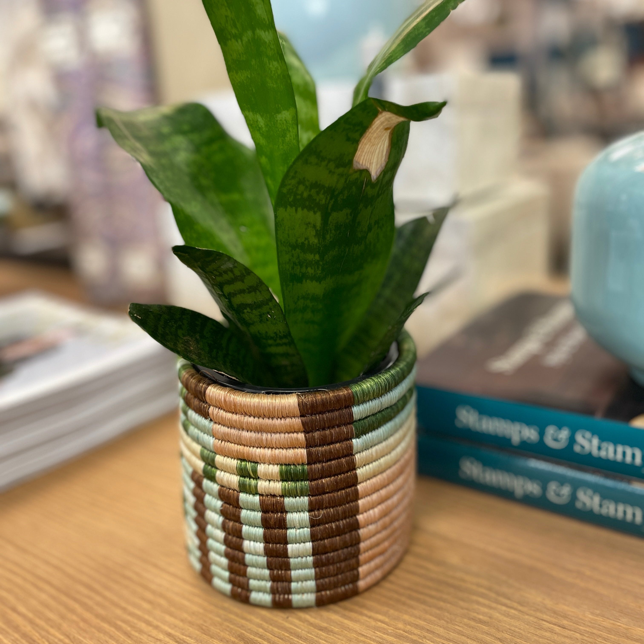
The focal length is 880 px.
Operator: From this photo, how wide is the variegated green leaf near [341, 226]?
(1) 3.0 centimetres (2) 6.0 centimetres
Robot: (2) 6.0 centimetres
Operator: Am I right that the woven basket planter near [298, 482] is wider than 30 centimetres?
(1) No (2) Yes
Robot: (1) No
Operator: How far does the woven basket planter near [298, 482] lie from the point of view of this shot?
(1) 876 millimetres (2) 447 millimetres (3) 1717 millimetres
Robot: (2) 447 millimetres
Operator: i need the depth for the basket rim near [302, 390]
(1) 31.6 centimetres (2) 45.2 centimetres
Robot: (2) 45.2 centimetres
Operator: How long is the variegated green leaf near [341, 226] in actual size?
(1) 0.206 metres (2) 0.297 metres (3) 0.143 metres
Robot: (3) 0.143 metres
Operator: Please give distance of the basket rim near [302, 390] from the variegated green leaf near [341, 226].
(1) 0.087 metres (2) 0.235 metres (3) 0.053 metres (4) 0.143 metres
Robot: (1) 0.087 metres
